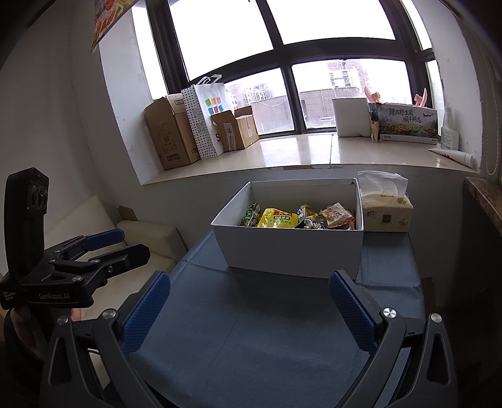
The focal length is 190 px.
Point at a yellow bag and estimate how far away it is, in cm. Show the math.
Position in the image: (278, 219)
Edge pixels: (260, 217), (298, 219)
Apparent span = √((298 − 260)² + (219 − 217)²) = 38 px
Real span ≈ 8.5 cm
Depth = focal length × real span / apparent span = 190 × 8.5 / 38 = 42.5 cm
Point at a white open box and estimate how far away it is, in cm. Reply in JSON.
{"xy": [292, 248], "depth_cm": 33.1}
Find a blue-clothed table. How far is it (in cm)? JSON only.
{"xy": [251, 339], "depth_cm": 27.6}
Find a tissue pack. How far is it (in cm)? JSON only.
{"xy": [386, 207], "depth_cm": 35.1}
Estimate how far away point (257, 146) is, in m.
0.900
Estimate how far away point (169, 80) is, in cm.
100.3
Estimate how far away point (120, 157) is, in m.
0.874
